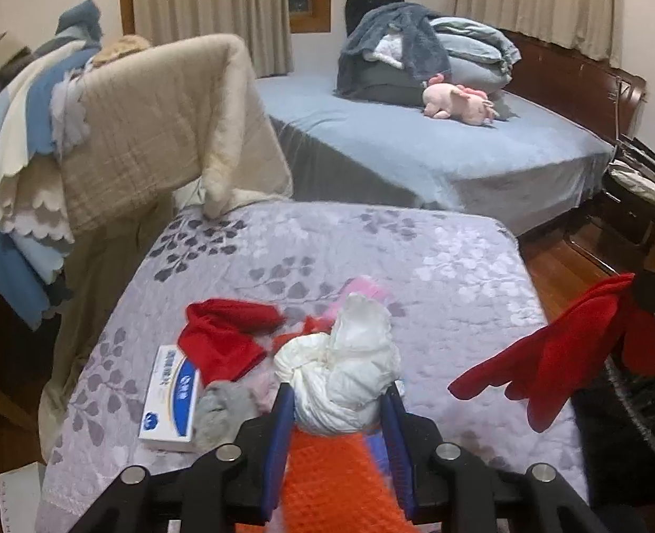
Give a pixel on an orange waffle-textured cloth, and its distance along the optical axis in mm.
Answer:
[337, 508], 177 mm

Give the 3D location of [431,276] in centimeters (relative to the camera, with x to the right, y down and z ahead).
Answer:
(13.6, 1.2, 40.8)

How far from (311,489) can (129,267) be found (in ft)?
4.345

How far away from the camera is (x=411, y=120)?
1.082 m

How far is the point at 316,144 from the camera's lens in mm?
1007

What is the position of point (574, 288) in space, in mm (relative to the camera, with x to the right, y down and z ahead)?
(1046, 59, 1082)

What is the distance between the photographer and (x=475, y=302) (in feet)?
1.217

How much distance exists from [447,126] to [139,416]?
3.957 feet

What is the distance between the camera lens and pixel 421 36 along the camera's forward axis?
44.63 inches

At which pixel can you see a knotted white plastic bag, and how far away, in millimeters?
[337, 370], 111 millimeters

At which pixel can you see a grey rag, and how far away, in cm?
(224,413), 22.4 cm

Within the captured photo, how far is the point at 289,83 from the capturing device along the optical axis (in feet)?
5.604

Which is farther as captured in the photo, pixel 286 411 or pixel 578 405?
pixel 578 405

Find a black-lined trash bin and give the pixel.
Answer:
[654,423]

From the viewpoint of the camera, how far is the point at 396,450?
0.258 ft

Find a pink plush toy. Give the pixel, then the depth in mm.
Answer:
(459, 101), 1096 mm

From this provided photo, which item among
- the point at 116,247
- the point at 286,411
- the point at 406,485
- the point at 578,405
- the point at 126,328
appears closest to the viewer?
the point at 406,485

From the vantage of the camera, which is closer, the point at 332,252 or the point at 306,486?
the point at 306,486

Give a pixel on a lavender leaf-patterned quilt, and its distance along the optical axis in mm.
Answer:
(390,259), 433 mm

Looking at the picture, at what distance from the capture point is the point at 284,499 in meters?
0.199

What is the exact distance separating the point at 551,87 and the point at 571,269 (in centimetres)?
153.0

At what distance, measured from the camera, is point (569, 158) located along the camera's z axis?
3.535 feet
